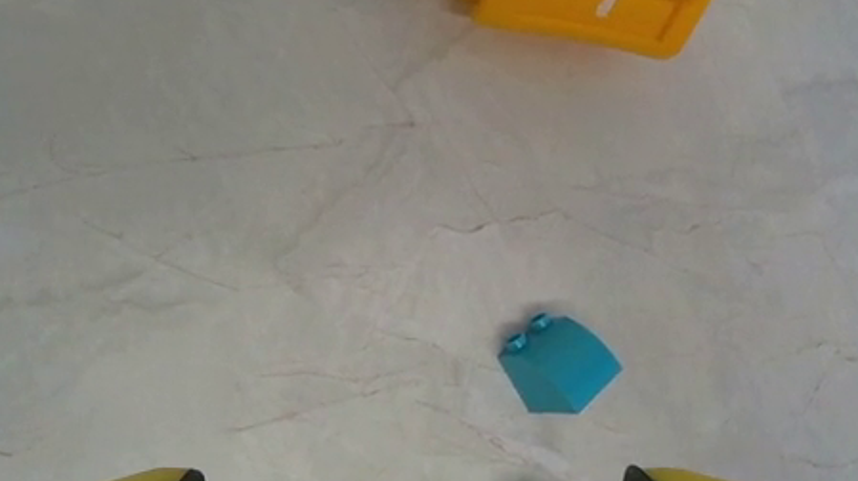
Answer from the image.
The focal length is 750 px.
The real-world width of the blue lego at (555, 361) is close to 4.0 cm.
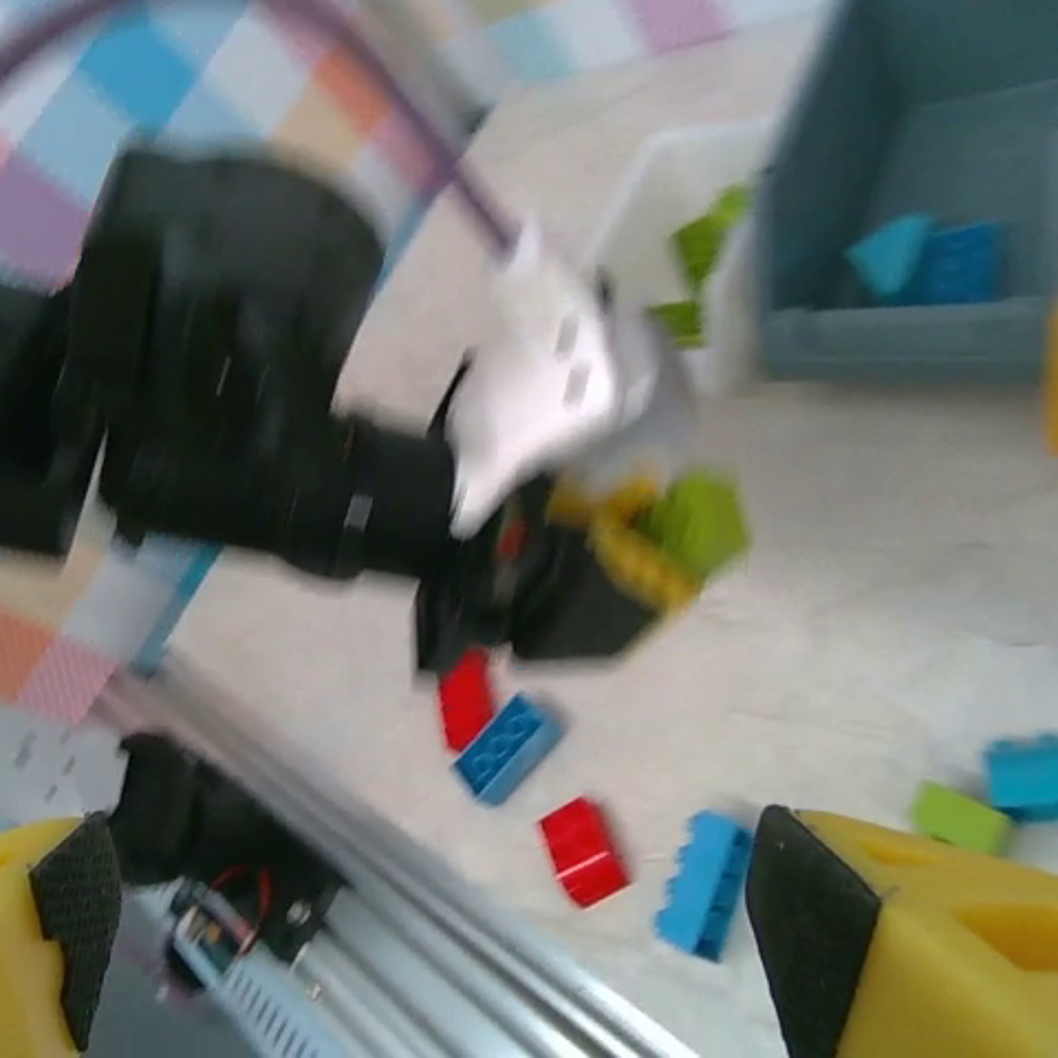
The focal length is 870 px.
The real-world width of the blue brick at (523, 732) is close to 3.7 cm.
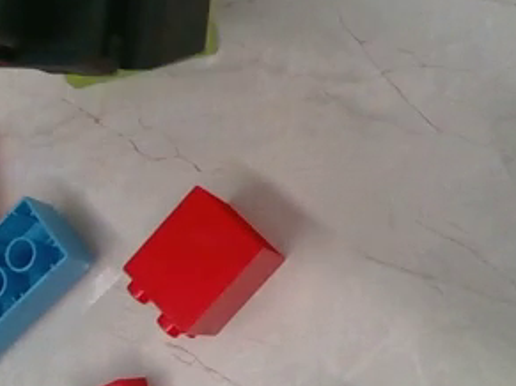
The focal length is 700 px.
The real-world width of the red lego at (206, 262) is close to 4.0 cm.
